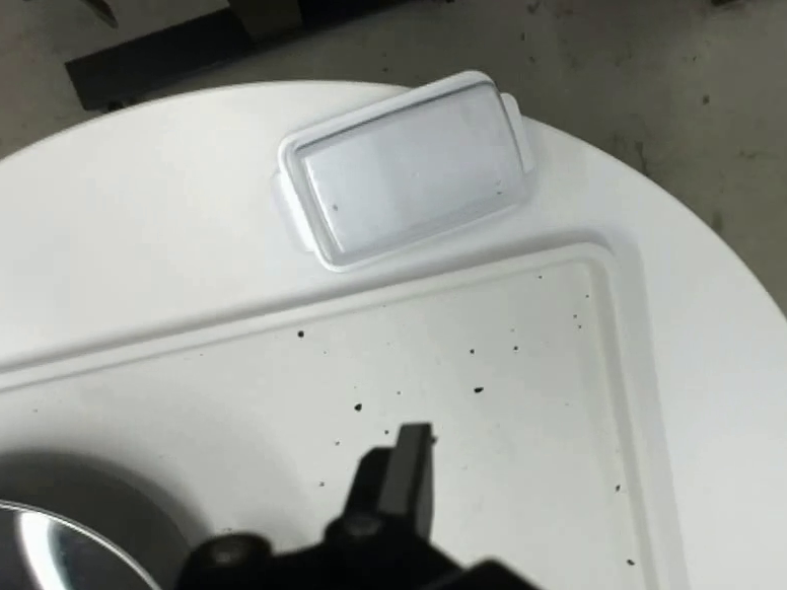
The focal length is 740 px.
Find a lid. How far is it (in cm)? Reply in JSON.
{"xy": [413, 165], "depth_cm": 48.0}
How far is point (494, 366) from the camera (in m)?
0.578
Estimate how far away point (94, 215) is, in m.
0.509
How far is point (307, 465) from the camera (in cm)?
57.1
